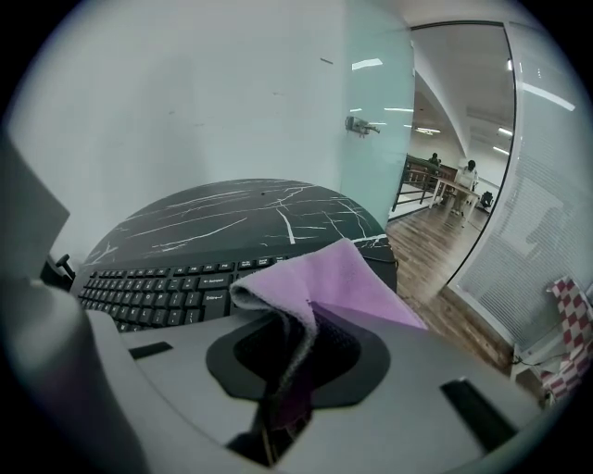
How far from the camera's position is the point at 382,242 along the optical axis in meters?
0.233

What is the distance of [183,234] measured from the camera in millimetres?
234

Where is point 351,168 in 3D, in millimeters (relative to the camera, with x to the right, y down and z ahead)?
(300, -387, 737)

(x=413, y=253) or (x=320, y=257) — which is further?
(x=413, y=253)

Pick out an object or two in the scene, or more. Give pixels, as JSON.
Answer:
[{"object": "cloth", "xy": [345, 277]}]

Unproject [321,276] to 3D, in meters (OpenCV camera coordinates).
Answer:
(0.019, 0.037, 0.123)

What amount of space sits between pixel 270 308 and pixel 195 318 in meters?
0.074

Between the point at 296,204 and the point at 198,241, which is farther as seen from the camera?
the point at 296,204

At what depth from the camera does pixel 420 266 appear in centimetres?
115.1

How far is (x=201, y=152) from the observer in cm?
49.9

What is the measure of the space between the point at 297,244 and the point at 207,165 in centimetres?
64.9

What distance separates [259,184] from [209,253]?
1.459 ft

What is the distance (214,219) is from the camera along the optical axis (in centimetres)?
28.7

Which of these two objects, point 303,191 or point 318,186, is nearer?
point 303,191

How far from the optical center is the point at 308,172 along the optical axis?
2.611ft

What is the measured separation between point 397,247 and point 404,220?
930mm

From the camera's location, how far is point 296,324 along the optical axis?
3.43 inches

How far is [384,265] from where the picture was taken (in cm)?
18.5
